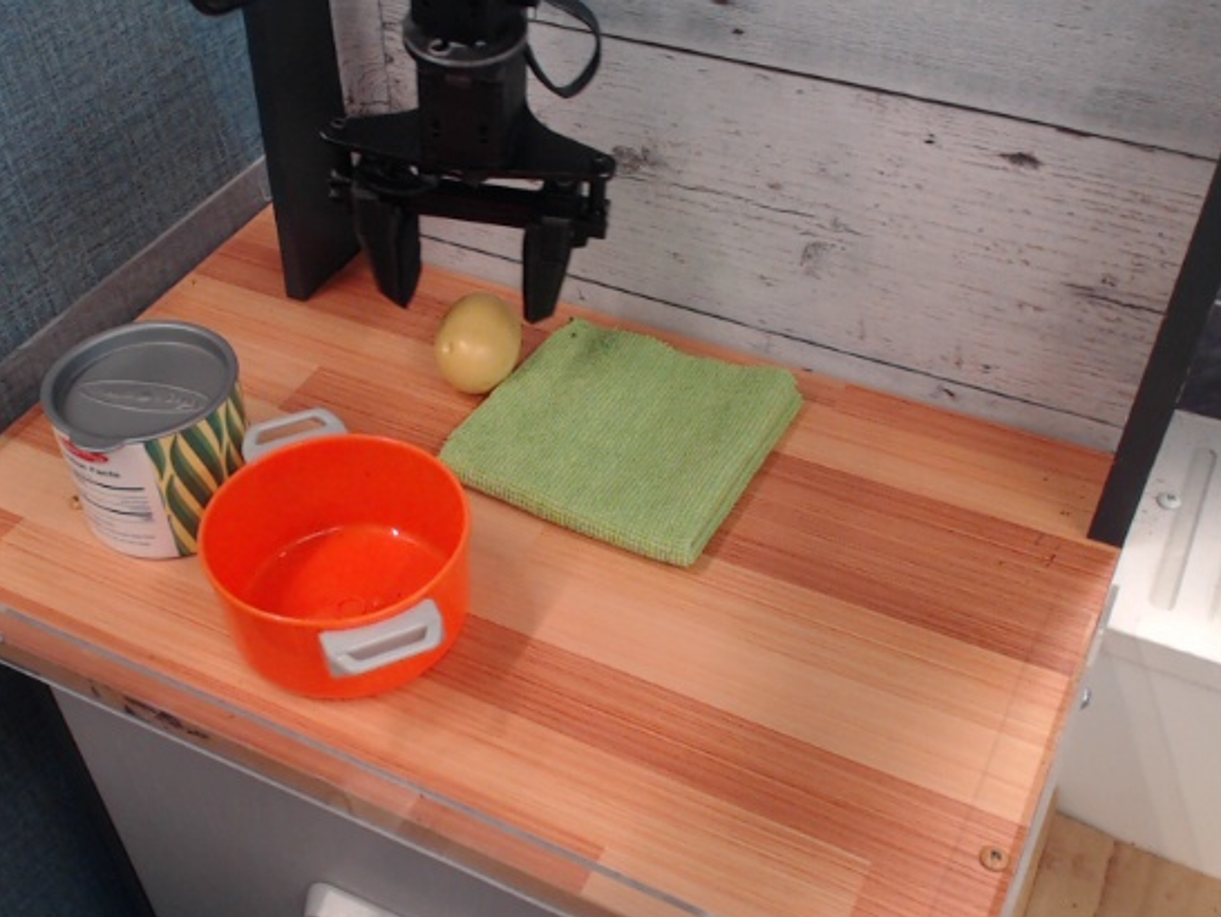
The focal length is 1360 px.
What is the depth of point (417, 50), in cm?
42.4
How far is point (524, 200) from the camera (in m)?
0.479
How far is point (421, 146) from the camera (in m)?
0.459
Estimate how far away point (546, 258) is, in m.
0.482
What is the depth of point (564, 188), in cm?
47.3
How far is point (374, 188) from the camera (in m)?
0.475
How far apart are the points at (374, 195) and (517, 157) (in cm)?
5.2
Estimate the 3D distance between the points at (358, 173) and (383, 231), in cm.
2.2
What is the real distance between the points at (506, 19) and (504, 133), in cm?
3.9
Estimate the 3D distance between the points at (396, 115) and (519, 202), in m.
0.053
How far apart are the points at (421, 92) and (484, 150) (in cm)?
2.8
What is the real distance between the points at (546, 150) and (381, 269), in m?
0.077
